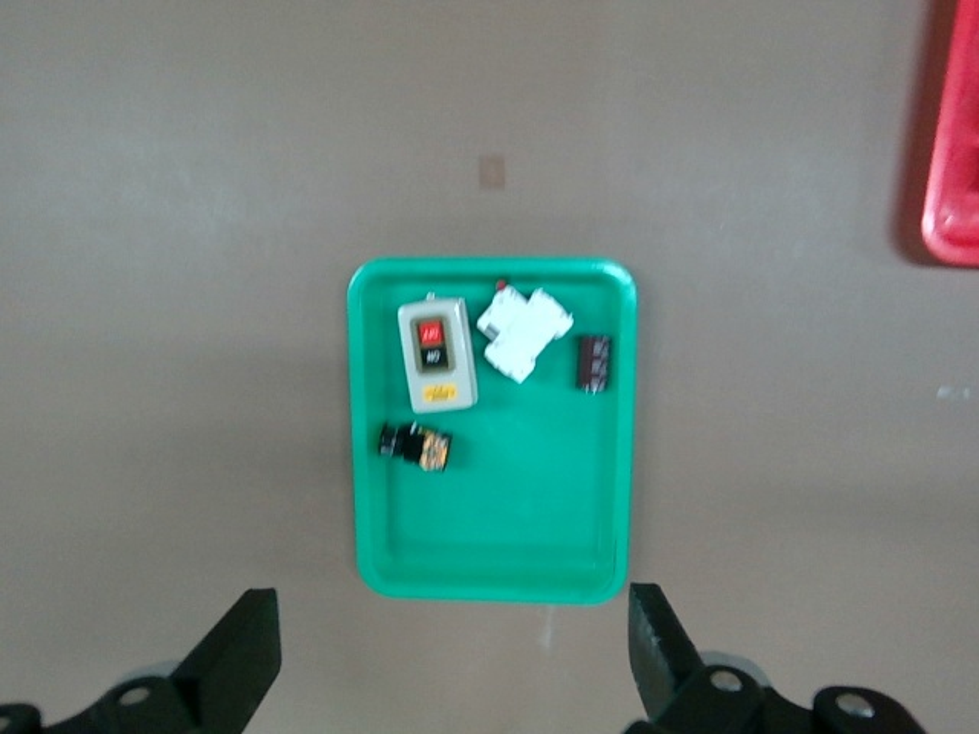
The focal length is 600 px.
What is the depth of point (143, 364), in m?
0.60
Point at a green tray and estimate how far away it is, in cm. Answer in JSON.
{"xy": [522, 520], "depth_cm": 59.4}
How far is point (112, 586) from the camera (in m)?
0.65
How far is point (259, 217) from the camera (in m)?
0.57
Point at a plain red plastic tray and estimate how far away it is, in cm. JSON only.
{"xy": [950, 222], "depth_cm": 51.3}
